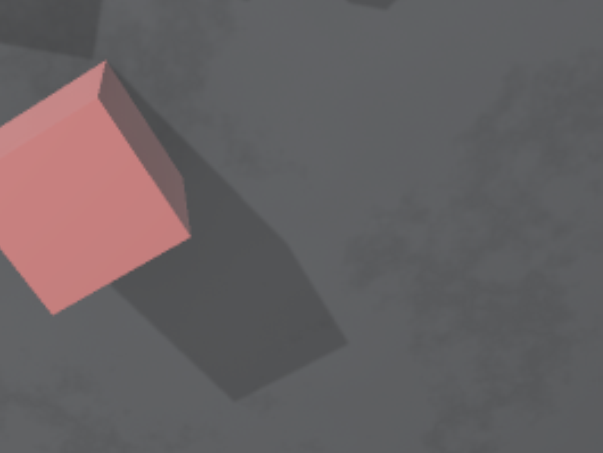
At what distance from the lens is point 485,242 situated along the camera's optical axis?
0.718ft

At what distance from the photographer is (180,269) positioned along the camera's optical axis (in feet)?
0.671

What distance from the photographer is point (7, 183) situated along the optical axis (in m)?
0.148

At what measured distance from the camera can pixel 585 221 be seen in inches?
8.73

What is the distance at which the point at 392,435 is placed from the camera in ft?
0.792

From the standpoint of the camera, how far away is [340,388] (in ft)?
0.756

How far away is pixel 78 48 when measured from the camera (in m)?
0.175

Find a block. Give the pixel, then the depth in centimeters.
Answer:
(76, 190), 15.2 centimeters

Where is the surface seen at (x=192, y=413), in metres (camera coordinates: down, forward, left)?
(0.056, 0.225, 0.033)

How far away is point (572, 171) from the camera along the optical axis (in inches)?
8.45
